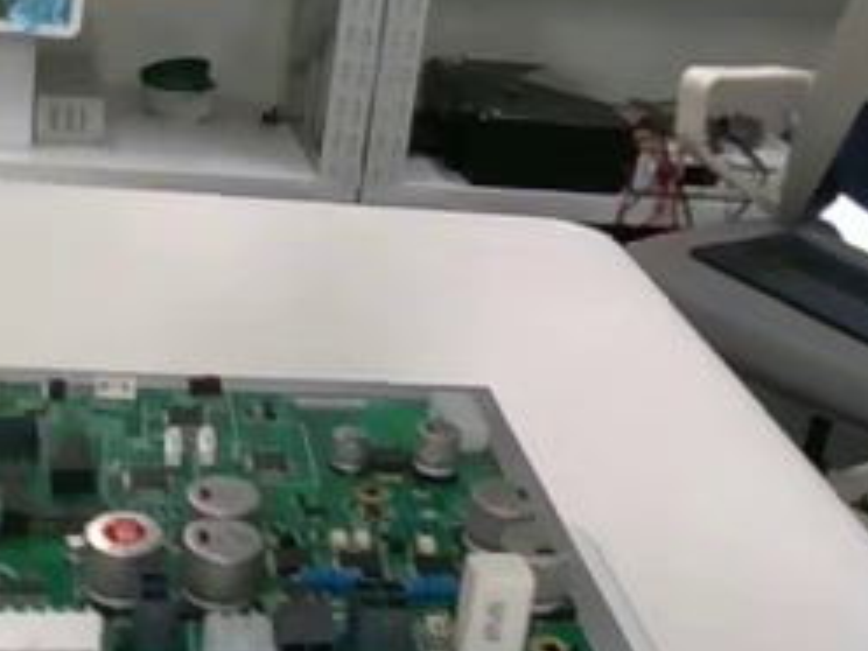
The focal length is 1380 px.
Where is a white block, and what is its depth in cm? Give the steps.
Location: (495, 603)
Opposite edges: (456, 612), (530, 612)
Apparent size = 530 - 456 = 74 px
Real size ≈ 1.6 cm
Depth = focal length * real size / apparent size = 1380 * 1.6 / 74 = 29.8 cm
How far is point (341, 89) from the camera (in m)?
2.896
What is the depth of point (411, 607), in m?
0.324
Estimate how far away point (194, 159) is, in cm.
297.6
